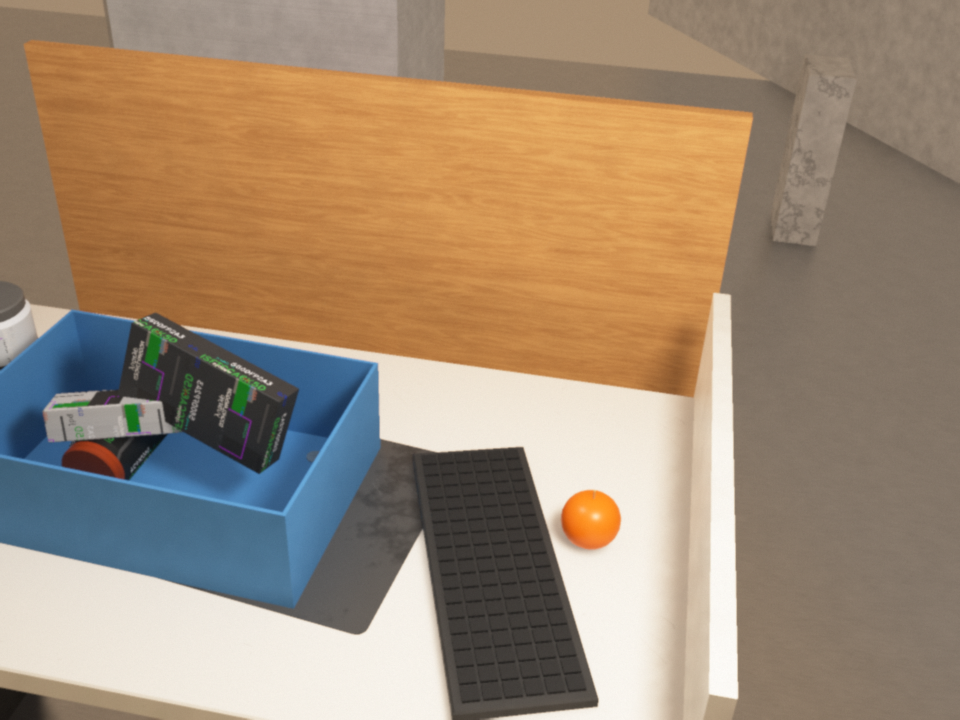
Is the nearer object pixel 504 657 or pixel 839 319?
pixel 504 657

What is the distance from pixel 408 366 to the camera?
1339 millimetres

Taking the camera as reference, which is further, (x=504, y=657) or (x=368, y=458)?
(x=368, y=458)

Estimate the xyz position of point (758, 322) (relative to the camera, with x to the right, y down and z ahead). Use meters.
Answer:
(0.862, -0.116, 3.148)

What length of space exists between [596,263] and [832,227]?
2.609 metres

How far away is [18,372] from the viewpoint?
3.654 feet

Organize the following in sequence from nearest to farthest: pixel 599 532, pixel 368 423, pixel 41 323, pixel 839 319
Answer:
pixel 599 532 < pixel 368 423 < pixel 41 323 < pixel 839 319

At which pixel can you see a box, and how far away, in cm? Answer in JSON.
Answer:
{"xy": [208, 391], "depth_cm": 103.0}

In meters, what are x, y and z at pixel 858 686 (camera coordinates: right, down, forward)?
(0.744, 0.642, 2.001)

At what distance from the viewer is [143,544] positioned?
0.988 m

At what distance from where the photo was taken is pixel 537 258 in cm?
142.1

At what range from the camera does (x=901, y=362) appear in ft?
9.801

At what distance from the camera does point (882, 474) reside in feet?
8.373

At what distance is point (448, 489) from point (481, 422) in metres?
0.151

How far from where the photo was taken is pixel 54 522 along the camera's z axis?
1.003 meters

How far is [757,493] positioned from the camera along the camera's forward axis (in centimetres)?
247.4

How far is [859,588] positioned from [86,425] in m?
1.753

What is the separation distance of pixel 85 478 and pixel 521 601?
42.9 cm
